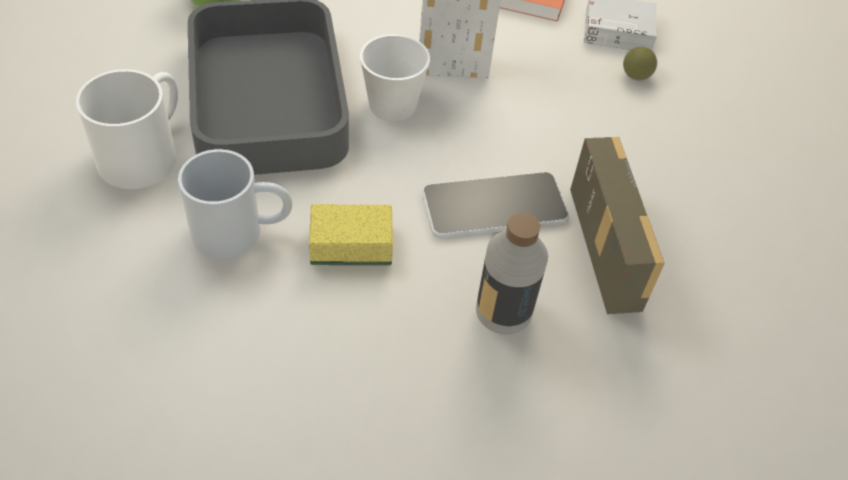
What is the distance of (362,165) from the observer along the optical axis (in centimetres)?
102.8

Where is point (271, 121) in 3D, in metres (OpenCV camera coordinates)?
(-0.181, -0.141, 1.059)

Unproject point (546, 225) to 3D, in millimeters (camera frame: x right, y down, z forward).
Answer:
(135, -16, 985)

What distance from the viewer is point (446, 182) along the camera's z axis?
100.9 cm

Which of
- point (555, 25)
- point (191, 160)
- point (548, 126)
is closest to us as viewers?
point (191, 160)

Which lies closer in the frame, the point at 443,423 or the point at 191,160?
the point at 443,423

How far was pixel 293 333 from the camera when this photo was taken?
0.88 metres

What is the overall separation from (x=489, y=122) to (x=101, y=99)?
446 millimetres

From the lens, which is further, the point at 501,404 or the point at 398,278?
the point at 398,278

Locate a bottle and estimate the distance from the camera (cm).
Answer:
(512, 276), 82.1 cm

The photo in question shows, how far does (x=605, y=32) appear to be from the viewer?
3.853 ft

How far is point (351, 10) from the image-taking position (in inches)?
47.46

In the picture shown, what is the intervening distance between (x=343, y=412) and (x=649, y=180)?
460mm

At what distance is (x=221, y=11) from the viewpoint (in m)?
1.12

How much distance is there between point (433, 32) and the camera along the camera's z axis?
1.08 meters

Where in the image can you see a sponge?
[350,234]

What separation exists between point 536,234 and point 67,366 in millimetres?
457

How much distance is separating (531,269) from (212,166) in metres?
0.35

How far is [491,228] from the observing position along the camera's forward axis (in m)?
0.97
